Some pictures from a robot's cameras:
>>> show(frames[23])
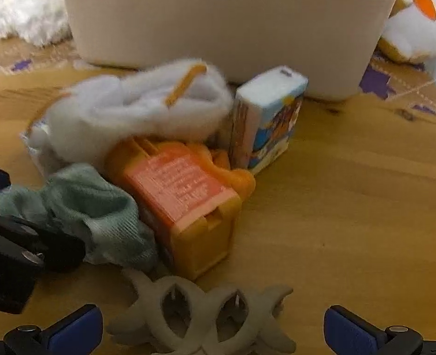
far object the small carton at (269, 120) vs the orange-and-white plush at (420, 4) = the orange-and-white plush
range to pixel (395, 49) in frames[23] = 0.375 meters
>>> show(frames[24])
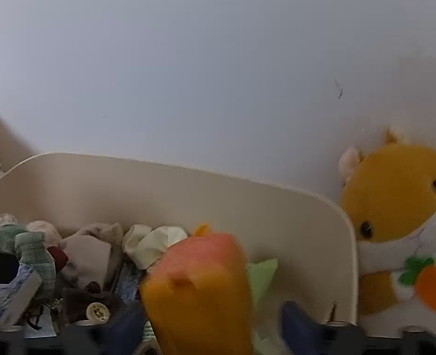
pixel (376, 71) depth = 0.239 meters
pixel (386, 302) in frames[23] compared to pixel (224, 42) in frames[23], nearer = pixel (386, 302) in frames[23]
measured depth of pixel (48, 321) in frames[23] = 0.170 meters
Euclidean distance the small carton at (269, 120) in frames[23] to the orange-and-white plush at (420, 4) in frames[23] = 0.300 meters
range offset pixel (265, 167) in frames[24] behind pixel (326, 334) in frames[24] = 0.220 meters
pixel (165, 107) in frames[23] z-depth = 0.178 meters
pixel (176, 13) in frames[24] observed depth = 0.246 meters
